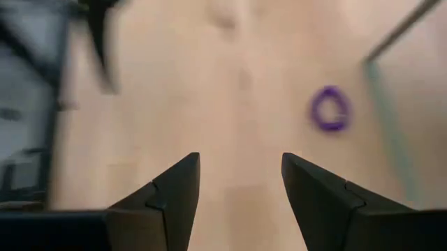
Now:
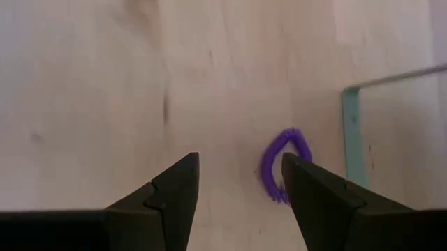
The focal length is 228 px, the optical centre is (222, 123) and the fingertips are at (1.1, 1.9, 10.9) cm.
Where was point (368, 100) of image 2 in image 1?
[385, 67]
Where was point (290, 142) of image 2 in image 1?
[329, 93]
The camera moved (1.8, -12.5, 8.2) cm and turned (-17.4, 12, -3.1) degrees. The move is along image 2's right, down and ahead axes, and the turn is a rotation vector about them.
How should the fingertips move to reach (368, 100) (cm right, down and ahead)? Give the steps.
In image 1: (385, 67)
Lens distortion: small
With the camera's turn undone = (385, 67) rotated by (17.4, -12, 3.1) degrees = (340, 6)
Parallax in y = 6 - 100 = -94 px
Pixels from centre = 6 - 123 = -117 px
Depth = (focal length · move down - pixels from centre · move ahead) / parallax = (228 · (-12.5) - (-117) · 8.2) / (-94) = (-2850 - (-959.4)) / (-94) = -1890.6 / (-94) = 20.1 cm
Right of the camera = (x - centre x) · depth / focal length = (368 - 222) · 20.1 / 228 = 12.9 cm
Down from the camera = (y - centre y) · depth / focal length = (100 - 123) · 20.1 / 228 = -2.0 cm
From the fingertips = (right, down, depth) - fingertips = (12.9, -2.0, 20.1) - (1.1, 1.9, 10.9) = (11.8, -3.9, 9.2) cm
Between the fingers? no
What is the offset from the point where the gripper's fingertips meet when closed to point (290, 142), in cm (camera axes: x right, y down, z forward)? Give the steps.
In image 1: (329, 93)
Lens distortion: small
With the camera's turn undone = (329, 93) rotated by (17.4, -12, 3.1) degrees = (285, 27)
Parallax in y = 27 - 142 = -115 px
Pixels from centre = 27 - 123 = -96 px
Depth = (focal length · move down - pixels from centre · move ahead) / parallax = (228 · (-12.5) - (-96) · 8.2) / (-115) = (-2850 - (-787.2)) / (-115) = -2062.8 / (-115) = 17.9 cm
Right of the camera = (x - centre x) · depth / focal length = (290 - 222) · 17.9 / 228 = 5.3 cm
Down from the camera = (y - centre y) · depth / focal length = (142 - 123) · 17.9 / 228 = 1.5 cm
From the fingertips = (right, down, depth) - fingertips = (5.3, 1.5, 17.9) - (1.1, 1.9, 10.9) = (4.2, -0.4, 7.0) cm
Between the fingers? no
